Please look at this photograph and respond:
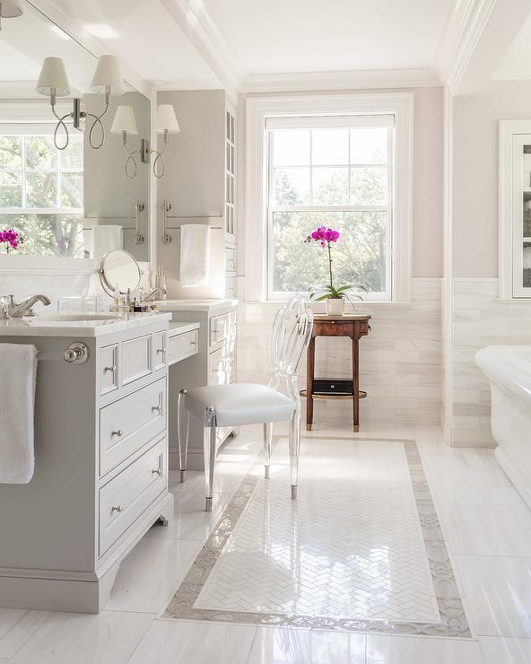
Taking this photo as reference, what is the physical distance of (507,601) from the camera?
233 centimetres

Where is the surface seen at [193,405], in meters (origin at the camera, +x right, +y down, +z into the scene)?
(-0.35, 0.36, 3.48)

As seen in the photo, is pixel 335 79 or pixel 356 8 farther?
pixel 335 79

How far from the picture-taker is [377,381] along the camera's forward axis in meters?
5.32

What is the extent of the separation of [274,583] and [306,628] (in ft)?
1.15

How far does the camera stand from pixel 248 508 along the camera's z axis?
10.9ft

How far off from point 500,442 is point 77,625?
108 inches

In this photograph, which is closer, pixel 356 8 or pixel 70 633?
pixel 70 633

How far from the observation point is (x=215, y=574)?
256 centimetres

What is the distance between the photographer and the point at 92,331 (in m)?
2.19

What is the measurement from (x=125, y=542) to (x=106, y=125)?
2.36 meters

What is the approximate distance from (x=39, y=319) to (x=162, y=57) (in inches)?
85.8

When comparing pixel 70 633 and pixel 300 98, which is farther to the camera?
pixel 300 98

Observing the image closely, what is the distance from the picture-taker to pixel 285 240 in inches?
216

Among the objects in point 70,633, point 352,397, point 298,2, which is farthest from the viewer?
point 352,397

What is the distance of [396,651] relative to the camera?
6.58 ft

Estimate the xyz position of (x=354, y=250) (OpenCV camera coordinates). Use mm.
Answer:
(675, -614, 5406)

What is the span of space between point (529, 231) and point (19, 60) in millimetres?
3238

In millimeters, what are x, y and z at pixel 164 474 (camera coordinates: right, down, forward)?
(-431, 607, 3051)

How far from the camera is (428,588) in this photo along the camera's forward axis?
8.02 feet

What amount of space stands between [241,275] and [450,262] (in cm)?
158

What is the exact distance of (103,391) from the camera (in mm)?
2285

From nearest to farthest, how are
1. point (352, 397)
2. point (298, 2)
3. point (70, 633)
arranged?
point (70, 633), point (298, 2), point (352, 397)
